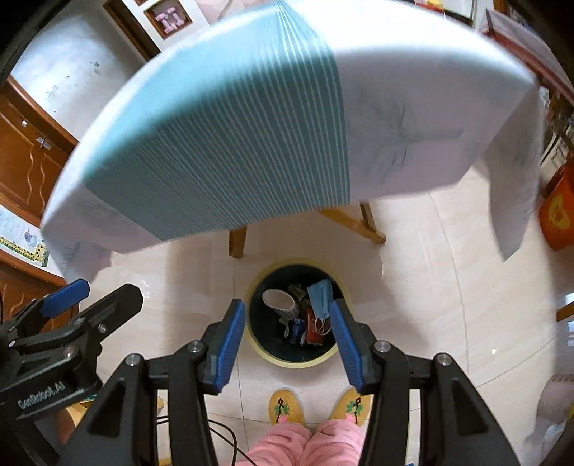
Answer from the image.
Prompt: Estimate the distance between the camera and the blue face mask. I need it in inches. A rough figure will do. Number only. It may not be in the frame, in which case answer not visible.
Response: 19

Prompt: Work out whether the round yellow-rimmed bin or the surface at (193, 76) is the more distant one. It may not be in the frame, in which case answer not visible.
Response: round yellow-rimmed bin

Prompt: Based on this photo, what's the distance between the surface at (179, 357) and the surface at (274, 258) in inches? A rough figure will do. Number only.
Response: 28

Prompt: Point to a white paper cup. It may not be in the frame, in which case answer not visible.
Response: (278, 300)

